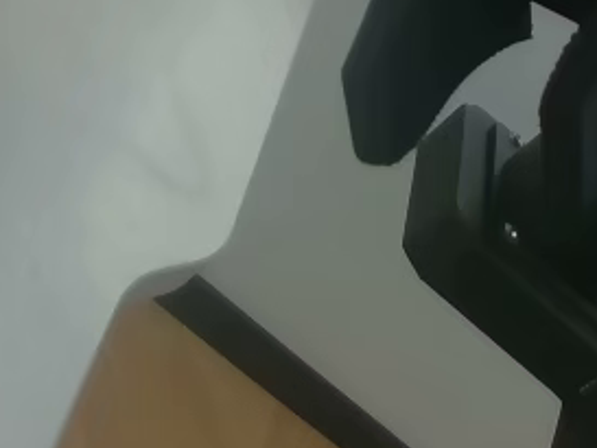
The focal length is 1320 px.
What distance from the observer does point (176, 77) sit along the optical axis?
1.442ft

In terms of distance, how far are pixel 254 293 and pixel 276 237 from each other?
8.7 centimetres

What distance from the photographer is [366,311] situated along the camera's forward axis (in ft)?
4.614

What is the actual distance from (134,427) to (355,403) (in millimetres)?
310

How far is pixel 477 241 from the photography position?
1.366ft

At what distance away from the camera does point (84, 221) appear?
36.2cm

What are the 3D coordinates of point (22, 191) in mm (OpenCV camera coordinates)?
(-72, -9, 352)

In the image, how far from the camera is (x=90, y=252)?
0.357 m

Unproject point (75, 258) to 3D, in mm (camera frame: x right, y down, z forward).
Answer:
(-59, 9, 350)

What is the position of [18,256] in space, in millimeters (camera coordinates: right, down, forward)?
(-70, 8, 336)

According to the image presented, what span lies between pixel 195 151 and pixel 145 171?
3.0 cm

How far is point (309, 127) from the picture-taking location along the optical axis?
1.257 metres

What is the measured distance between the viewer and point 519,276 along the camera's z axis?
415 mm

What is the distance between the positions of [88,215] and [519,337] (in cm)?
14.7

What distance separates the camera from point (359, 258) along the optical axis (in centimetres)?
136.1

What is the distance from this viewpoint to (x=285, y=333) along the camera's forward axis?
1.448 metres
